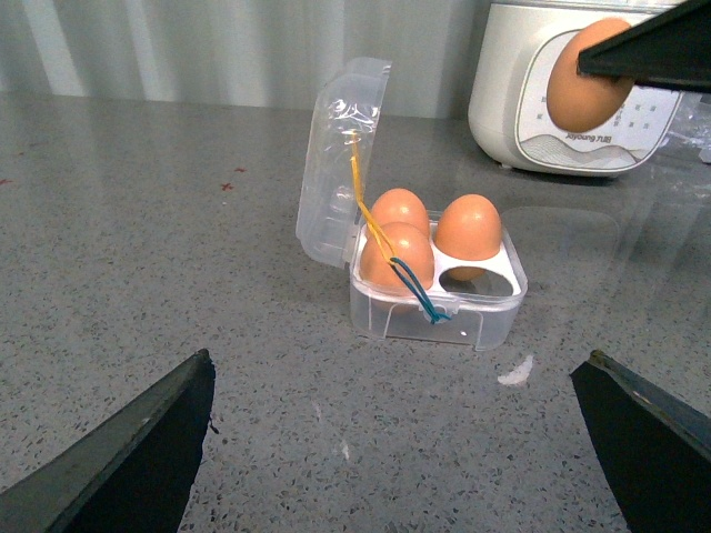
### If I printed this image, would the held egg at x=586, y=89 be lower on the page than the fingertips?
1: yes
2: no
2: no

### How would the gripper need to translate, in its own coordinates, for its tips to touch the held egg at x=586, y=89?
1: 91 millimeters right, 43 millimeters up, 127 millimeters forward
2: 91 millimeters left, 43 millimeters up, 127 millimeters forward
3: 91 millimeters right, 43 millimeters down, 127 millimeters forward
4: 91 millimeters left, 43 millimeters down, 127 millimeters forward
1: 91 millimeters right, 43 millimeters up, 127 millimeters forward

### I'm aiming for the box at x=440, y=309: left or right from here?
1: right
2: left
1: right

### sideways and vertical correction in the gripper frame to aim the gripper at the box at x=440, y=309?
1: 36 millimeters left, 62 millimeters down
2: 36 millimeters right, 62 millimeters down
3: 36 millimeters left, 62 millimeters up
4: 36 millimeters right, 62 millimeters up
2: 36 millimeters right, 62 millimeters down

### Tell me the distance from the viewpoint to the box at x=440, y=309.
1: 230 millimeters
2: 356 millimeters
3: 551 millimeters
1: 230 millimeters

